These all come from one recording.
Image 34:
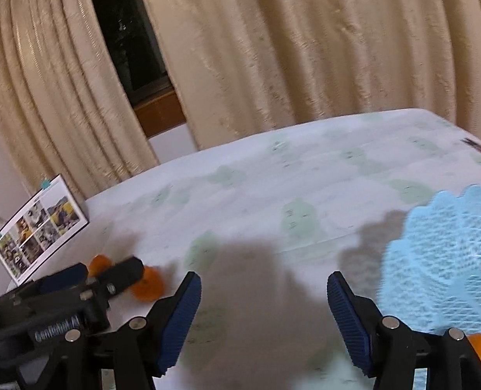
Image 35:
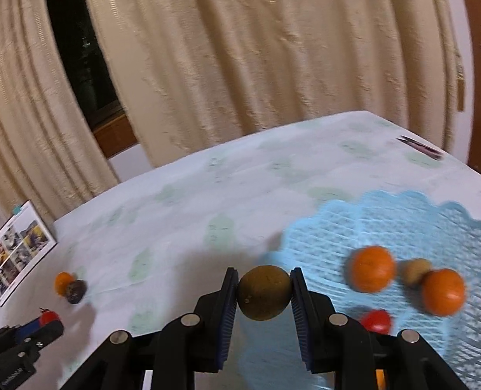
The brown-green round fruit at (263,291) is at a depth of one hundred two millimetres.
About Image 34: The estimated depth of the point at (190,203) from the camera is three hundred eighty-five millimetres.
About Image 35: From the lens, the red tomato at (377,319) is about one hundred twenty-seven millimetres away.
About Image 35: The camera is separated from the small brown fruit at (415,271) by one hundred forty-six millimetres.
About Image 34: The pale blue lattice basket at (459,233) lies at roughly one hundred forty millimetres from the camera.
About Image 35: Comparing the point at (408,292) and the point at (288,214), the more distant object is the point at (288,214).
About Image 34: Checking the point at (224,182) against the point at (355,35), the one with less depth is the point at (224,182).
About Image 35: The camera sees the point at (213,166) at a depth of four hundred eighty-four millimetres.
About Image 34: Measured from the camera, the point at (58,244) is four hundred fifty-two millimetres away.
